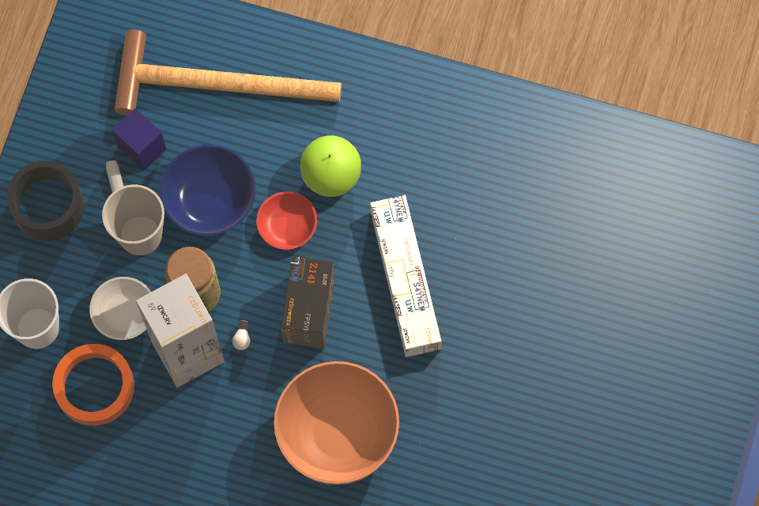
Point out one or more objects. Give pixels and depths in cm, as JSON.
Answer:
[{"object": "block", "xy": [139, 139], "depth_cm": 308.2}, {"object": "box", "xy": [405, 276], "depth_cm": 305.0}]

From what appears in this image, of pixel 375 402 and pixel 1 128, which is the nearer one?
pixel 375 402

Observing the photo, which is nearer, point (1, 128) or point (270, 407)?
point (270, 407)

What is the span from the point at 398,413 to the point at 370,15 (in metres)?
1.353

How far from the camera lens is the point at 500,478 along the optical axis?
301.3cm

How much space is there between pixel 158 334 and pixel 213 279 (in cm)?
15.4

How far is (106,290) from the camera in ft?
10.088

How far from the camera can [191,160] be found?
3.121 meters

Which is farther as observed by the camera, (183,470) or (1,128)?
(1,128)

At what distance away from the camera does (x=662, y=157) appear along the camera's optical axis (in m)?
3.135

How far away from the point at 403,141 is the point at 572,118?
0.223 m

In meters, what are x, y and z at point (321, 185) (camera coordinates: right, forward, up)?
(-0.074, 3.071, 0.086)

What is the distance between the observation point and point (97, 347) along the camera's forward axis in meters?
3.044

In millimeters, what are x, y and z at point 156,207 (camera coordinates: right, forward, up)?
(-283, 3064, 58)

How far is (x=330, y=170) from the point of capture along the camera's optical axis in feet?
10.043

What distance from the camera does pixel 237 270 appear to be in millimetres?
3096

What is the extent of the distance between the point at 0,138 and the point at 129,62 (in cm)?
101.7

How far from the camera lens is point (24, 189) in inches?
123.11
